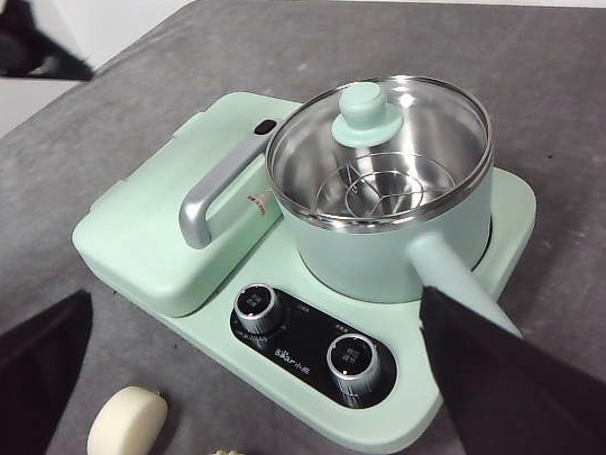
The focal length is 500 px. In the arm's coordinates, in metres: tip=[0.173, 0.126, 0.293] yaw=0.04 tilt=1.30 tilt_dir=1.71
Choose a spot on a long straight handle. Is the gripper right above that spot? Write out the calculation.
Long straight handle: pixel (440, 269)
Spot straight below the gripper: below the image
Gap right in the image: about 0.064 m
Gap up in the image: about 0.131 m
Image right, in the arm's axes = (cos(yaw), sin(yaw)) = (cos(0.04), sin(0.04)) = (0.999, 0.040)
Image up, in the arm's axes = (-sin(yaw), cos(yaw)) = (-0.040, 0.999)
Move = gap right * image right + gap up * image up = 0.064 * (0.999, 0.040) + 0.131 * (-0.040, 0.999) = (0.059, 0.133) m
Target = tip + move = (0.173, 0.126) + (0.059, 0.133) = (0.232, 0.259) m
Length of the move = sqrt(0.059^2 + 0.133^2) = 0.145 m
Lined up (within 0.02 m)? 0.145 >= 0.02, so no
